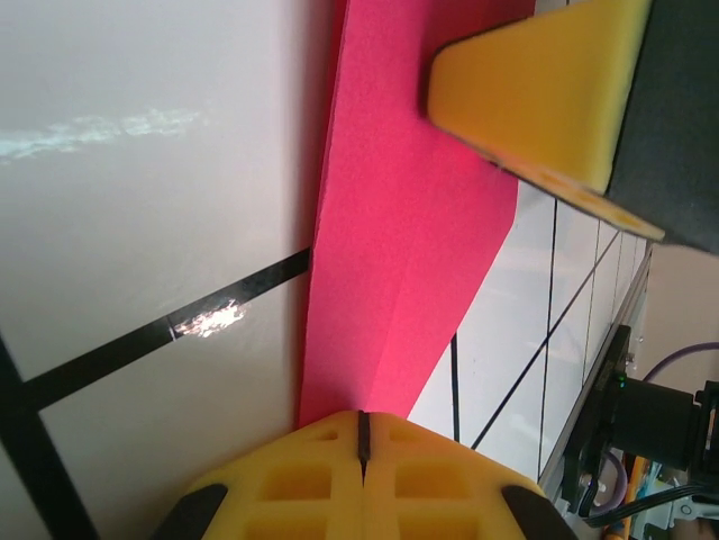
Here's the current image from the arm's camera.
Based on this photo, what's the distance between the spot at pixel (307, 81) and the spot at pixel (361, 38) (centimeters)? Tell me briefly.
Estimated: 1.4 centimetres.

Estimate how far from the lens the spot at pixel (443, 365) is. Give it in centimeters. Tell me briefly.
The spot at pixel (443, 365) sits about 13.3 centimetres away.

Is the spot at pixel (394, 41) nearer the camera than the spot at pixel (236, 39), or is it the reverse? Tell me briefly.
That would be the spot at pixel (236, 39).

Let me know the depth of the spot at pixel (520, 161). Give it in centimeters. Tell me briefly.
It's roughly 9.1 centimetres from the lens.

